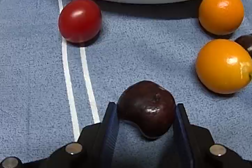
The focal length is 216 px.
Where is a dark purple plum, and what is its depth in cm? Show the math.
Pixel: (146, 107)
Edges: (124, 91), (171, 125)
Apparent span = sqrt((171 - 124)^2 + (125 - 91)^2) = 58 px
Real span ≈ 3.1 cm
Distance from the camera = focal length * real span / apparent span = 216 * 3.1 / 58 = 11.5 cm
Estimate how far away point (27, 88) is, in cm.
12.6
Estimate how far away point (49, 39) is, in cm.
15.2
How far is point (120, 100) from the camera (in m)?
0.114
